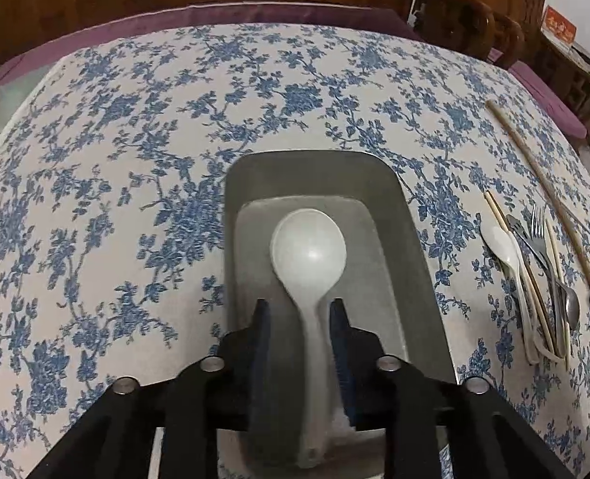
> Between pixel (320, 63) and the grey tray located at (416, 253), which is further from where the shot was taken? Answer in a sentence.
Of the grey tray located at (416, 253) and pixel (320, 63), the one with the larger depth is pixel (320, 63).
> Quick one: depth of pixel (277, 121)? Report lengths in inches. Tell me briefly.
Pixel (277, 121) sits 11.8in from the camera.
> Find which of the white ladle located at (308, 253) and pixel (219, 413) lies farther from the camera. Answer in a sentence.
When the white ladle located at (308, 253) and pixel (219, 413) are compared by camera distance, the farther is the white ladle located at (308, 253).
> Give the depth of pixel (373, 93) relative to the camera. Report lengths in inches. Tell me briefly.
The photo places pixel (373, 93) at a depth of 13.7in.
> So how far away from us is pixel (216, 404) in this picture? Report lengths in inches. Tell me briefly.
Pixel (216, 404) has a depth from the camera of 2.7in.
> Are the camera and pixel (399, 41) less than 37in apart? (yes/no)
Yes.
